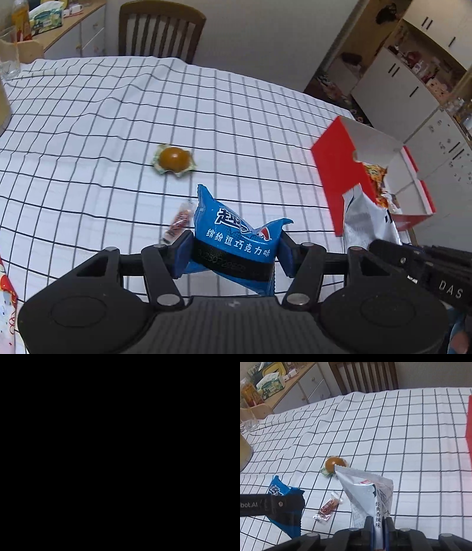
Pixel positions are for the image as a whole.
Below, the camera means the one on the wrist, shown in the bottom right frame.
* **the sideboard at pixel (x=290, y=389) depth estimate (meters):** 0.922
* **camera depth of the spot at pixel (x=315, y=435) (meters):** 0.543
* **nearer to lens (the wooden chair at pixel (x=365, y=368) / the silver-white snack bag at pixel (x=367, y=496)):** silver-white snack bag
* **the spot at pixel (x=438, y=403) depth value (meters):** 0.472
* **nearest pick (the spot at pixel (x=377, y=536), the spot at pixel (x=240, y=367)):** spot at pixel (x=377, y=536)
